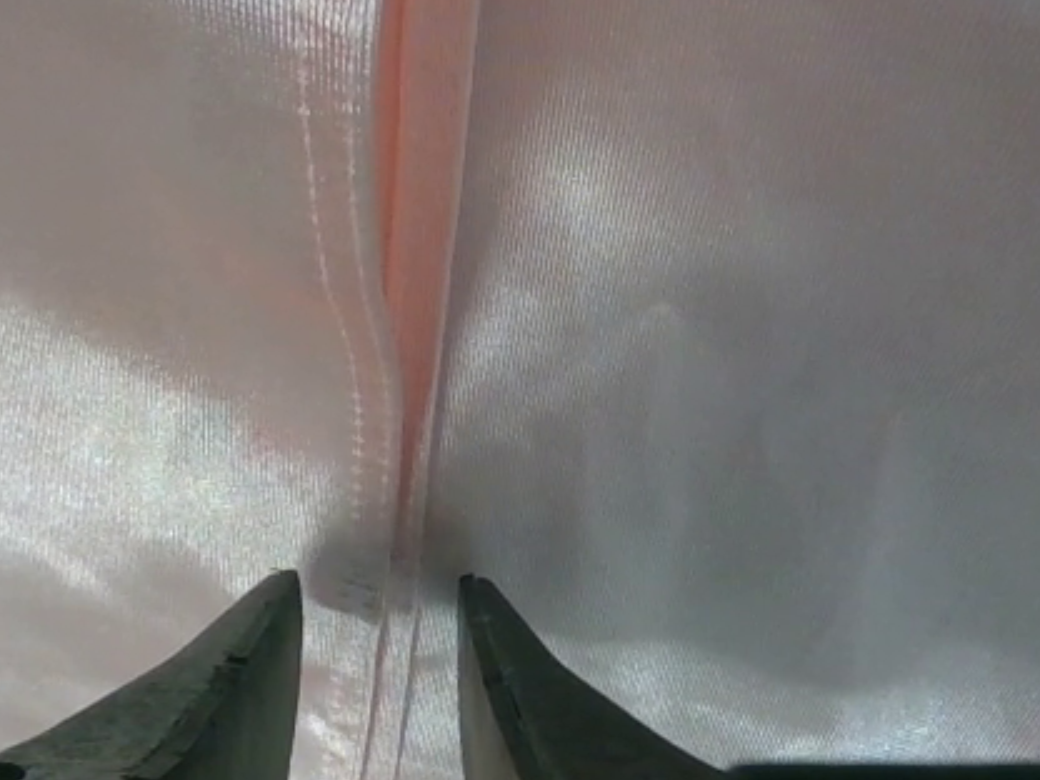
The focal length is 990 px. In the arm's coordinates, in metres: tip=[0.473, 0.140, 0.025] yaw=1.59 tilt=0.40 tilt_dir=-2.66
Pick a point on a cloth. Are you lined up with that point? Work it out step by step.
Cloth: pixel (686, 261)
Going straight down, the gripper lands at: (383, 577)
Gap right in the picture ≈ 0.039 m
Gap up in the picture ≈ 0.053 m
Picture right, in the arm's axes = (cos(yaw), sin(yaw)) = (cos(1.59), sin(1.59)) = (-0.019, 1.000)
Picture up, in the arm's axes = (-sin(yaw), cos(yaw)) = (-1.000, -0.019)
Move = gap right × picture right + gap up × picture up = 0.039 × (-0.019, 1.000) + 0.053 × (-1.000, -0.019) = (-0.054, 0.038) m
Target = tip + move = (0.473, 0.140) + (-0.054, 0.038) = (0.419, 0.178) m
Length of the move = √((-0.054)² + 0.038²) = 0.066 m
Lined up (within 0.02 m)? 0.066 ≥ 0.02, so no
